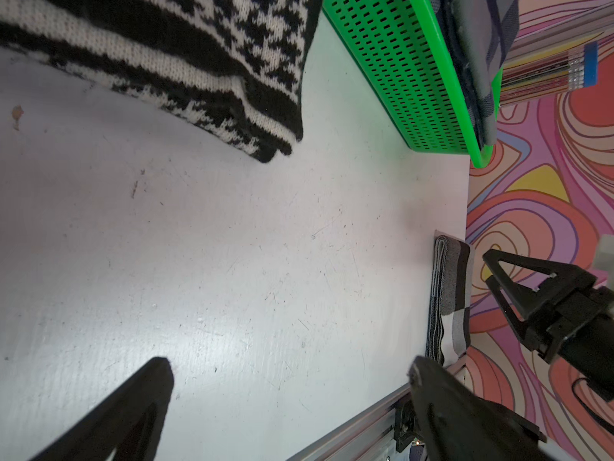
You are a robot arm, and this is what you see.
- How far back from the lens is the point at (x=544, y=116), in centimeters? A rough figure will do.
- 66cm.
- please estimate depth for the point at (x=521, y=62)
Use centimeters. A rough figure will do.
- 70cm.
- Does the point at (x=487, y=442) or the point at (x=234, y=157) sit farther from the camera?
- The point at (x=234, y=157).
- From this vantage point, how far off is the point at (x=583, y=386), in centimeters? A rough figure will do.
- 57cm.
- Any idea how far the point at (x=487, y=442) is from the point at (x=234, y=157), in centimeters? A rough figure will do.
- 19cm.
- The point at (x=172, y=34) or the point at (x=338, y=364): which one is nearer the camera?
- The point at (x=172, y=34).
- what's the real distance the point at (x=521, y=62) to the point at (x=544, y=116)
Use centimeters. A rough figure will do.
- 16cm.
